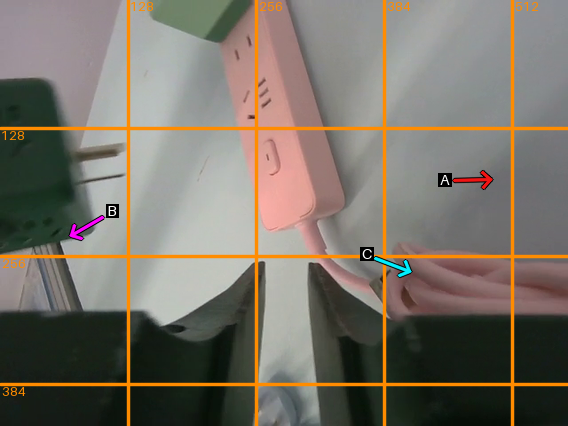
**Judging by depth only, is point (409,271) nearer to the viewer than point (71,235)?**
Yes.

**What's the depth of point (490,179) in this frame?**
Approximately 13 cm.

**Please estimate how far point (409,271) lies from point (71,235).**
Approximately 15 cm.

